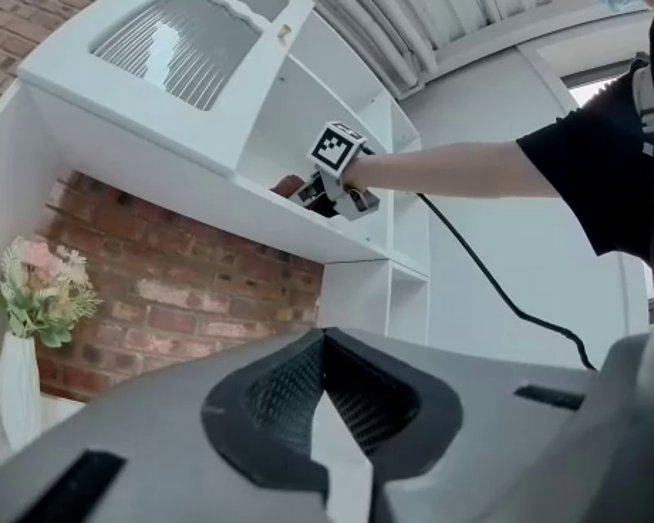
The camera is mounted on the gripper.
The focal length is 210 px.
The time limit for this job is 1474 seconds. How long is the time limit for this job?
1474 seconds
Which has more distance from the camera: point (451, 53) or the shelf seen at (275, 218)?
Point (451, 53) is more distant.
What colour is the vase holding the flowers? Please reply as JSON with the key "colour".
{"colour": "white"}
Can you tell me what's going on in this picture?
A person in a dark short-sleeved top reaches into an open white wall cabinet with a device on their hand, while black gripper jaws show in the foreground and a vase of flowers stands to the left.
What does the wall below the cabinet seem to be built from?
It seems to be made of bricks.
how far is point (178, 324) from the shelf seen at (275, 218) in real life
Approximately 0.359 m.
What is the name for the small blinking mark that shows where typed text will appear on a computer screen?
The cursor
